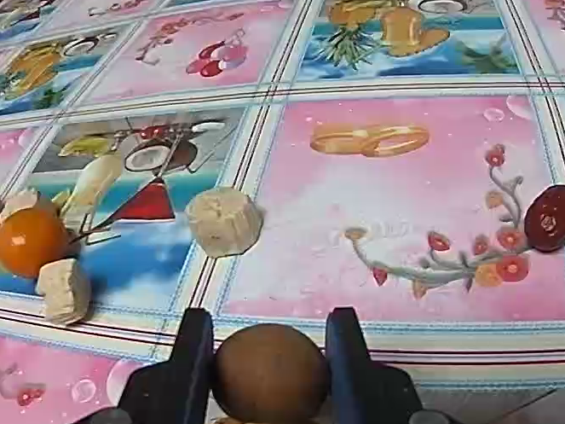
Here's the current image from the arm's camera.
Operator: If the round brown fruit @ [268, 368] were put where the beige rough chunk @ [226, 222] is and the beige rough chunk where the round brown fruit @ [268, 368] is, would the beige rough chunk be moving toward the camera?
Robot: yes
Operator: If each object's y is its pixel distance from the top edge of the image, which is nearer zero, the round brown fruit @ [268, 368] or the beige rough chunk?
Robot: the beige rough chunk
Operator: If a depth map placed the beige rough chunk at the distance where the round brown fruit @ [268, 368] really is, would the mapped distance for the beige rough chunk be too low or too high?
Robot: too low
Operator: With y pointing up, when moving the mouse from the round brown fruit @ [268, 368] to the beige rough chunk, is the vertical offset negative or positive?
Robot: positive
